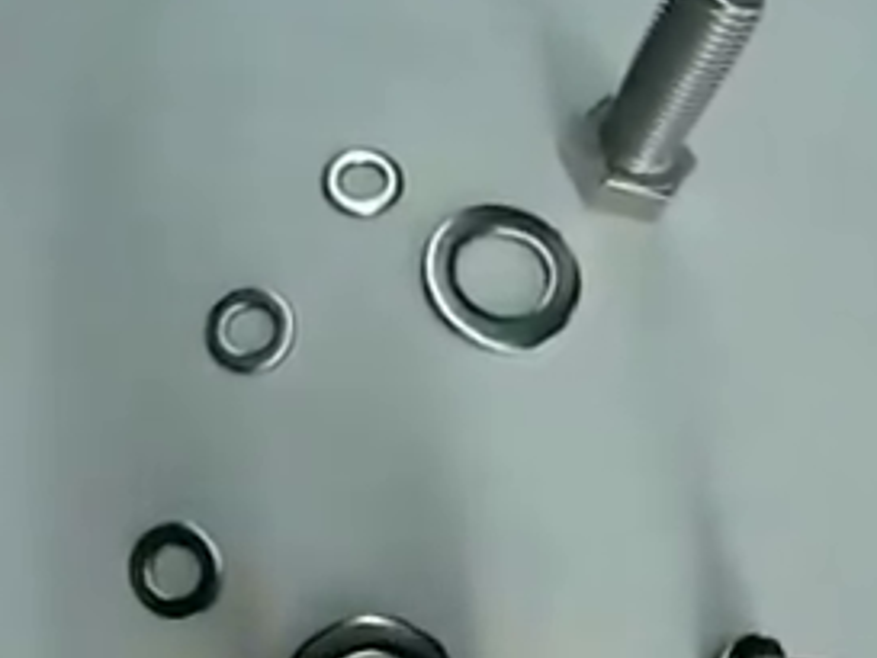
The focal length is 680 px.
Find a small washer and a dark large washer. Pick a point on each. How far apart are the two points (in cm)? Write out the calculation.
Small washer: pixel (242, 357), depth ≈ 14.1 cm
Dark large washer: pixel (364, 637), depth ≈ 12.5 cm
Gap across the image ≈ 6.0 cm
Depth gap = 14.1 - 12.5 = 1.6 cm
Straight-line distance = √(gap across the image² + depth gap²) = √(6.0² + 1.6²) = 6.2 cm
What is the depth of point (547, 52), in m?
0.17
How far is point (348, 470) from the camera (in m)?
0.14
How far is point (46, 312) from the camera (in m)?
0.15
